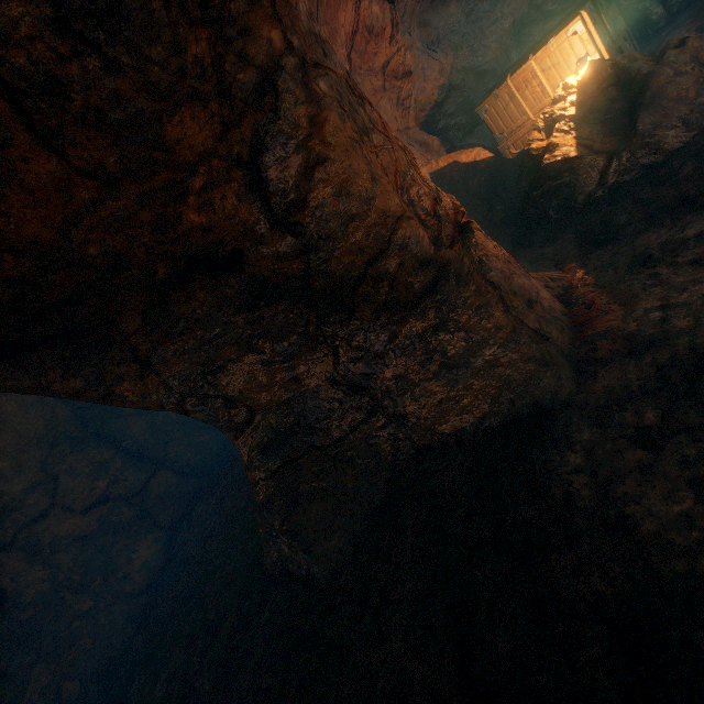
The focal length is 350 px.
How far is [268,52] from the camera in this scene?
223 centimetres

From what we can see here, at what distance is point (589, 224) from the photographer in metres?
4.65

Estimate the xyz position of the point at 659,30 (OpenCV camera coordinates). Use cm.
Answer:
(717, -751, 821)

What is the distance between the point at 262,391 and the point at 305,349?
2.26ft

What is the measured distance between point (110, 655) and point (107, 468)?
368 centimetres

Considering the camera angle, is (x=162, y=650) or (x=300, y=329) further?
(x=162, y=650)

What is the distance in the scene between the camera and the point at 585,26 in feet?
18.6

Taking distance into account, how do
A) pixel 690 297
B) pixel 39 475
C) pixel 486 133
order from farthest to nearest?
pixel 486 133
pixel 39 475
pixel 690 297

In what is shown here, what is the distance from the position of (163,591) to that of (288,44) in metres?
7.76

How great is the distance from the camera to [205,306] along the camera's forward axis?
10.8 ft

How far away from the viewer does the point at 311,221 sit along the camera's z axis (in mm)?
2545

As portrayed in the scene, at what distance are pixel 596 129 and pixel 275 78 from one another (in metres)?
4.94

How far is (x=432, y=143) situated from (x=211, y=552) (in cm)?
991

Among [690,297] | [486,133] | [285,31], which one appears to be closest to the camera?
[285,31]

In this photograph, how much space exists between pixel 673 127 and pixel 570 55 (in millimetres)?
2867

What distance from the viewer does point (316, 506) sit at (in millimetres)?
3734

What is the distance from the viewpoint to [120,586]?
6.59 metres

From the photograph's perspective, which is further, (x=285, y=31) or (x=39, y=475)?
(x=39, y=475)

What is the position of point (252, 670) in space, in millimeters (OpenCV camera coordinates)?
(-940, 3007, 3324)

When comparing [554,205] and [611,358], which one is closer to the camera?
[611,358]

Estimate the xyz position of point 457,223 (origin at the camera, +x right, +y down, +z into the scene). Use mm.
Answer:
(1019, -1244, 3416)

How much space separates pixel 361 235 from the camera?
2.70 metres

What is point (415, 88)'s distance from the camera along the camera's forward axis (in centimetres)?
830
